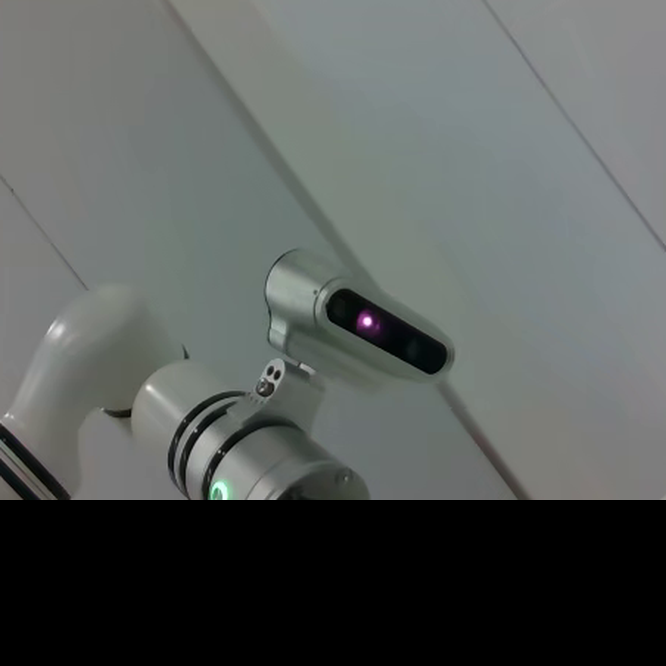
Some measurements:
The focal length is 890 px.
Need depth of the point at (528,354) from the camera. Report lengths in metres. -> 1.061 meters
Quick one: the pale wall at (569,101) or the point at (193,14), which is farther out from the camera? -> the point at (193,14)
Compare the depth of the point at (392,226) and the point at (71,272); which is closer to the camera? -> the point at (392,226)
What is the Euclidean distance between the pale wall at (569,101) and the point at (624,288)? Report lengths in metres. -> 0.193 meters
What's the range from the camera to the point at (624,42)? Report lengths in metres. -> 0.598 meters
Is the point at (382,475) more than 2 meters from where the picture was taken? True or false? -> false
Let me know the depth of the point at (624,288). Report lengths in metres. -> 0.786 meters
